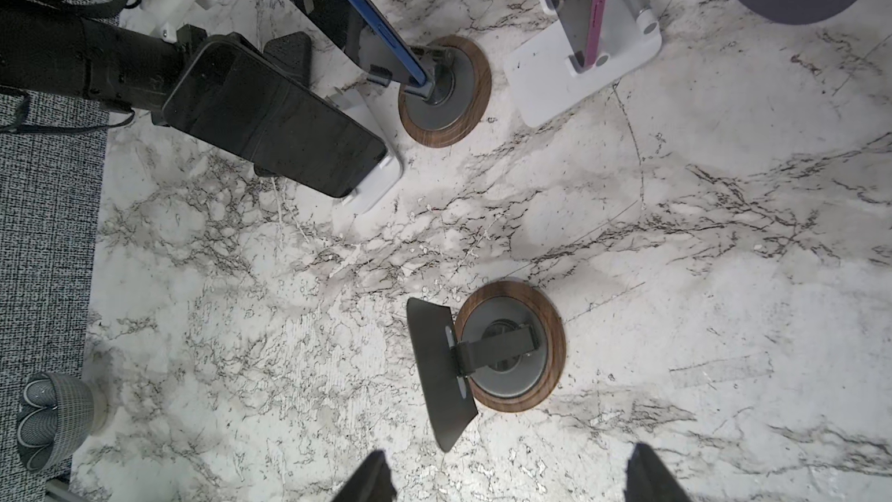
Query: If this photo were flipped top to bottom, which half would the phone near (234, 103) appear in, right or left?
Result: left
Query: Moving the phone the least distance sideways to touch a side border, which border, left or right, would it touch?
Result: left
